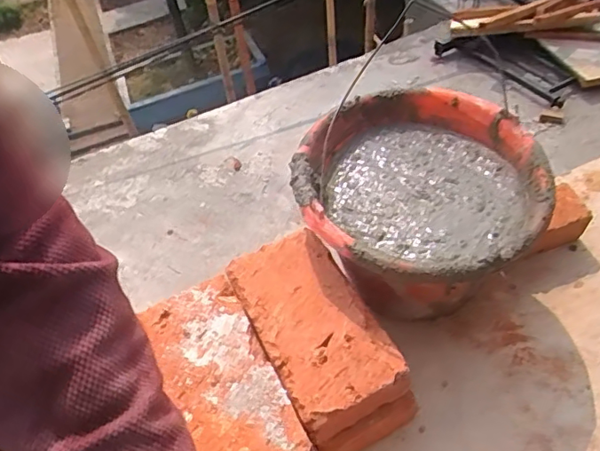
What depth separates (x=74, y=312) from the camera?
22.1 centimetres

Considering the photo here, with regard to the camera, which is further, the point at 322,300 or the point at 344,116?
the point at 344,116

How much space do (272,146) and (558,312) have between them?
235.6cm

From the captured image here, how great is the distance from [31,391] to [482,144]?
493 mm

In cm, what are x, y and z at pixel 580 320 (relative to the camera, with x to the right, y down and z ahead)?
(29.4, 10.0, 58.3)

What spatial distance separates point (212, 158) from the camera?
282.8cm

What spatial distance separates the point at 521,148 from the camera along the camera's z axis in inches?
21.52

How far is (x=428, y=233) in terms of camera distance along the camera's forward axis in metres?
0.52

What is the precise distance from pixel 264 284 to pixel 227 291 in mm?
36

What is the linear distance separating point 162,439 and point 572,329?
19.22 inches

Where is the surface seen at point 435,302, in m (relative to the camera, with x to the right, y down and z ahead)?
(0.133, 0.075, 0.545)

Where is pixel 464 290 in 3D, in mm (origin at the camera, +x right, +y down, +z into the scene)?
(161, 64, 542)

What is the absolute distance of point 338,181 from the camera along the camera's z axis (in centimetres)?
58.5

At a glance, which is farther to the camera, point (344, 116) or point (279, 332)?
point (344, 116)

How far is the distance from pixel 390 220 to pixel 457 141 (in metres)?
0.13

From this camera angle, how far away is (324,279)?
0.53 m

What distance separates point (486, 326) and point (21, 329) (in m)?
0.49

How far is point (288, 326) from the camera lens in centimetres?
50.5

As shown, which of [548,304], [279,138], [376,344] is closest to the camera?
[376,344]

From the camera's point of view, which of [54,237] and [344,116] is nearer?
[54,237]

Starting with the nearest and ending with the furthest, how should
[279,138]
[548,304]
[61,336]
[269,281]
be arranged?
1. [61,336]
2. [269,281]
3. [548,304]
4. [279,138]

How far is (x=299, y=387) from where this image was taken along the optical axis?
470 millimetres

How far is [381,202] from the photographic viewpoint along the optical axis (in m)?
0.56
